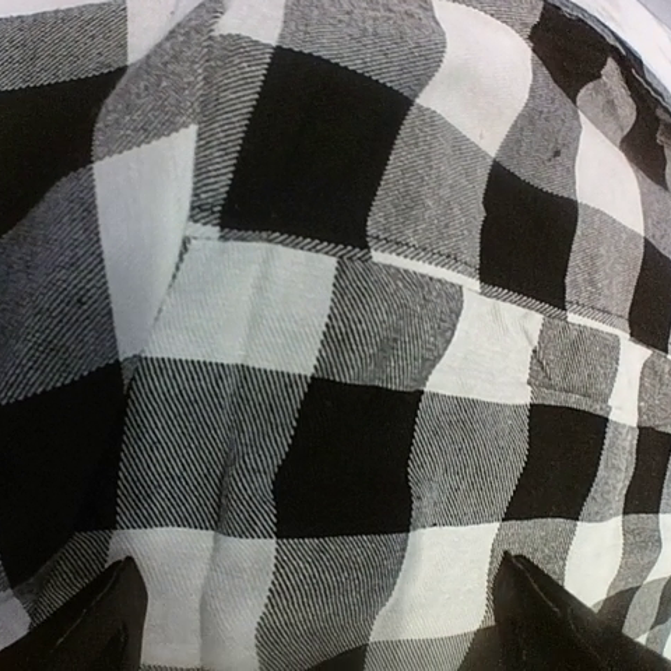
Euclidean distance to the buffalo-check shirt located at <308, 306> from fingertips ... 0.064 m.
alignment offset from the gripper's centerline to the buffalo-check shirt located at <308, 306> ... Left: 0.003 m, up: 0.050 m.
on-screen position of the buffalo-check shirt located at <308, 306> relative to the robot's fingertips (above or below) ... Above.
